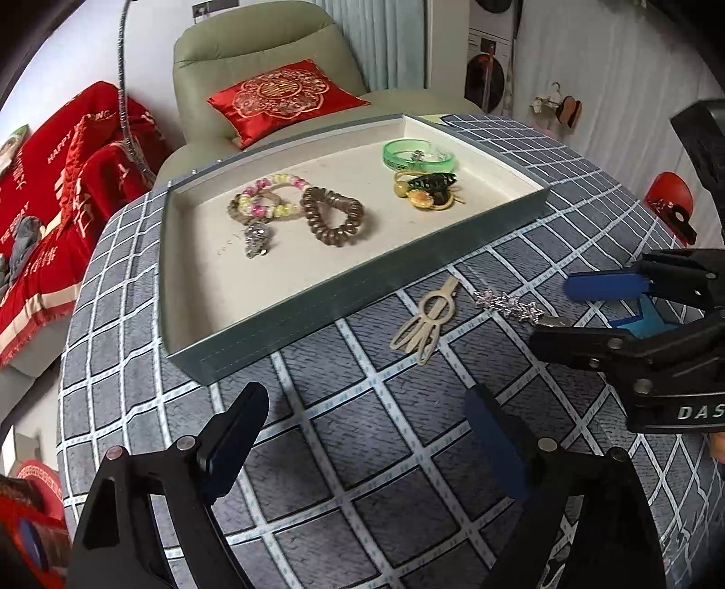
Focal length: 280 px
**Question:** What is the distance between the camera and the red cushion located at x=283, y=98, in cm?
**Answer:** ~64.1 cm.

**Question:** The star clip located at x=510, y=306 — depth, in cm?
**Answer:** ~15.3 cm.

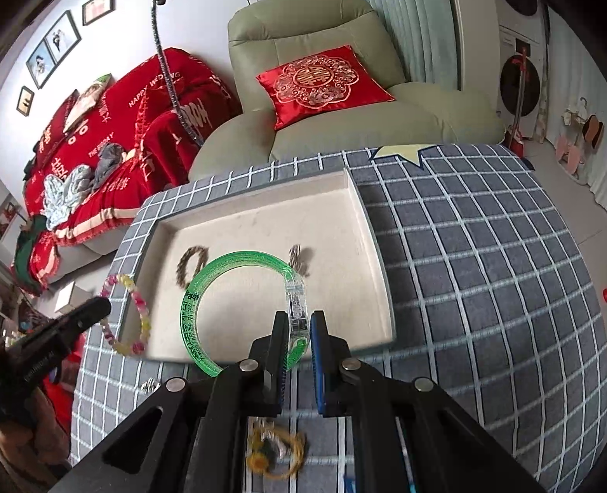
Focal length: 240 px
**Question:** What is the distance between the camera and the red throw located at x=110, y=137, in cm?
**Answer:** ~108.4 cm.

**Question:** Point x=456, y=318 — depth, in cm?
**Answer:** ~17.6 cm.

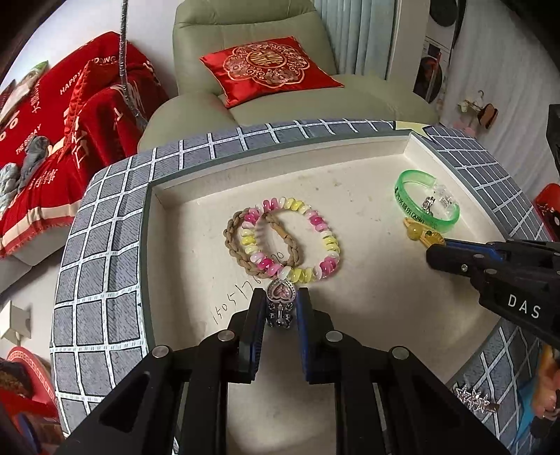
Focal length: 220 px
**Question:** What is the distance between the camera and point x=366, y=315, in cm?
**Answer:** ~12.5 cm.

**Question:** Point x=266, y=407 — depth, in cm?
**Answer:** ~9.5 cm.

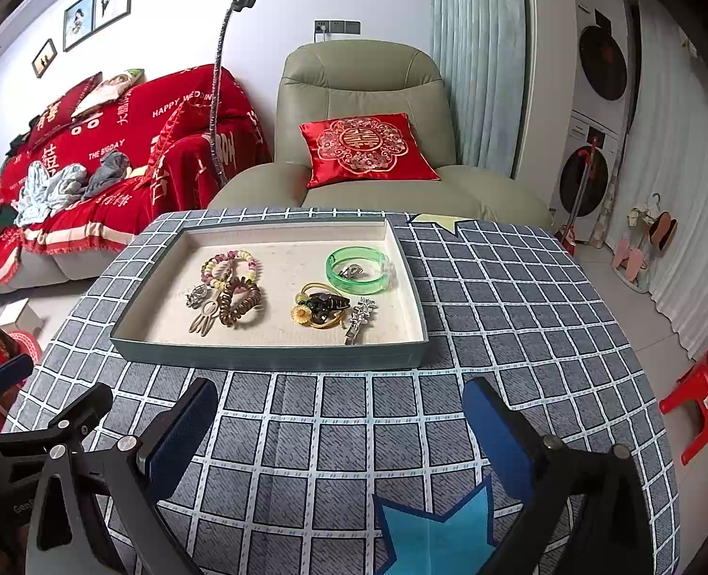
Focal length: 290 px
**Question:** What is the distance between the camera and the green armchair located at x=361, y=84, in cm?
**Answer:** ~103.2 cm.

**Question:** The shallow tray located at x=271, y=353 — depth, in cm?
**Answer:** ~21.3 cm.

